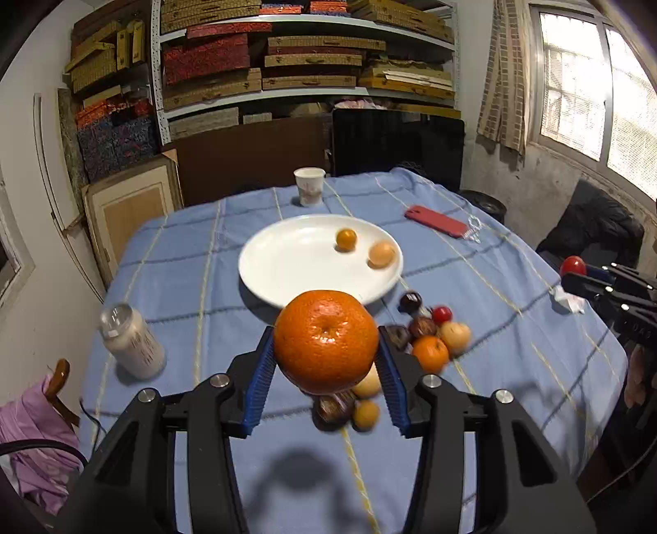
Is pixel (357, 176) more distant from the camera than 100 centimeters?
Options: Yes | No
No
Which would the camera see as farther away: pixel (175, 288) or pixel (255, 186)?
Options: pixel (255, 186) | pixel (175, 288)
pixel (255, 186)
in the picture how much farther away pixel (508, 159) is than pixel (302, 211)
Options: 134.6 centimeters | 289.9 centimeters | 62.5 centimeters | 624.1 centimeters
62.5 centimeters
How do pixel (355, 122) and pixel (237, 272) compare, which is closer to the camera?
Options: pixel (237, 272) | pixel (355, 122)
pixel (237, 272)
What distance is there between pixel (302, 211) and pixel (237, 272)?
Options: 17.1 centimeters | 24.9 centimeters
24.9 centimeters
